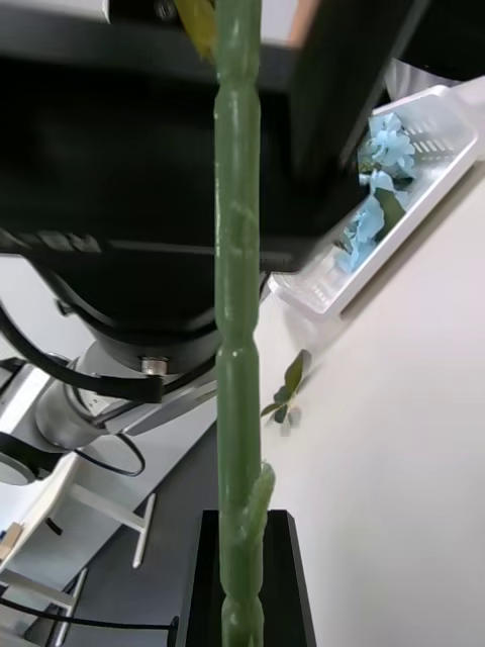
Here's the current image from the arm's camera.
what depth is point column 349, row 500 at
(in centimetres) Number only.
40.1
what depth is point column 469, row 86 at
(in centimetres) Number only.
77.0
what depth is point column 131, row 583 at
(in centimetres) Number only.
250.0
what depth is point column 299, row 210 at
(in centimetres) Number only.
9.9
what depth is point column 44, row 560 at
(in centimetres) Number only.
322.5
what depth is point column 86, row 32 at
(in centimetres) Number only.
9.5
